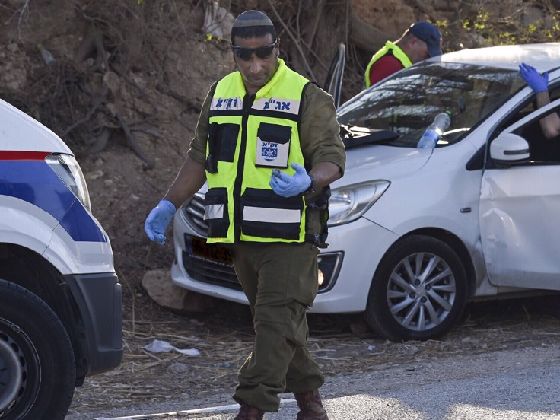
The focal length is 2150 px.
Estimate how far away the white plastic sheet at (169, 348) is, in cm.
1349.2
